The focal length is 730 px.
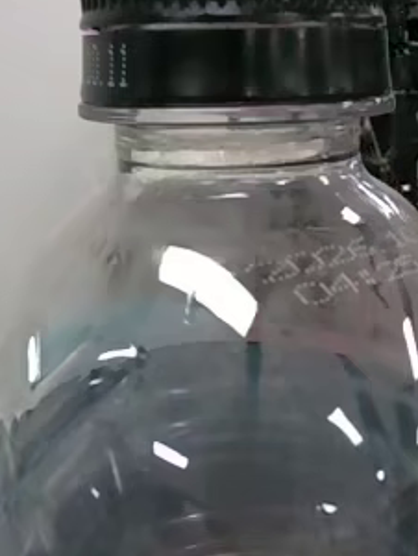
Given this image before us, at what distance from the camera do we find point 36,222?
2003 millimetres

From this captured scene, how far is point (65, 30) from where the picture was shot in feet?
6.466

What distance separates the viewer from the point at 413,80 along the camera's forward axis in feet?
3.063

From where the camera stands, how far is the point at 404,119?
0.948 meters
